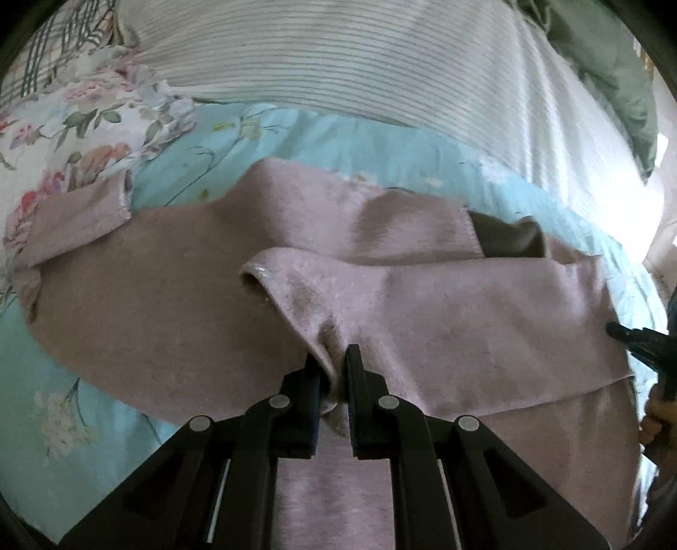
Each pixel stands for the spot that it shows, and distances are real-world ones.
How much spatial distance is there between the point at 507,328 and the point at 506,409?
0.192 ft

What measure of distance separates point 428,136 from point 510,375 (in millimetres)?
321

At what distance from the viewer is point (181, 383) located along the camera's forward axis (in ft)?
0.386

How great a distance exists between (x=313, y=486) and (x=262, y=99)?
0.428 meters

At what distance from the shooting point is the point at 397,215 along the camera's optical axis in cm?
20.9

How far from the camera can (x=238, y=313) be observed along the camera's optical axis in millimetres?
144

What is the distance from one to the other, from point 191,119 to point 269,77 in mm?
156

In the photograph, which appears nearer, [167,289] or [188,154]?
[167,289]

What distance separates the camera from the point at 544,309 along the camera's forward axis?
6.21 inches

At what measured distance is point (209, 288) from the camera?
0.151 meters

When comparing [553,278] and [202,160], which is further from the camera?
[202,160]

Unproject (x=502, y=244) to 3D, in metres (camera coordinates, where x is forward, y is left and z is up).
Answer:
(0.210, -0.160, 0.037)

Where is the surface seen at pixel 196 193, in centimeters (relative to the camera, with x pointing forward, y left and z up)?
(21.3, 13.0, 8.6)

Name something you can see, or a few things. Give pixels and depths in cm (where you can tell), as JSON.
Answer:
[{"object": "pale pink sweater", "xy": [466, 313], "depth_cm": 15.8}, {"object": "turquoise flowered bedsheet", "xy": [63, 381]}, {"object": "white striped quilt", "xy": [339, 64], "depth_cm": 27.8}, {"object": "green cloth", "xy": [614, 85]}, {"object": "floral pillow", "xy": [63, 127]}, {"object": "collar", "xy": [508, 241], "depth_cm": 21.1}]

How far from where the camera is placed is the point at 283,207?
0.158 m

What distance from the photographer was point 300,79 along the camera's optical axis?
31.2 centimetres

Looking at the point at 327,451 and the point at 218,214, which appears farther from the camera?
the point at 218,214

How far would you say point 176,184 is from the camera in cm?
21.6
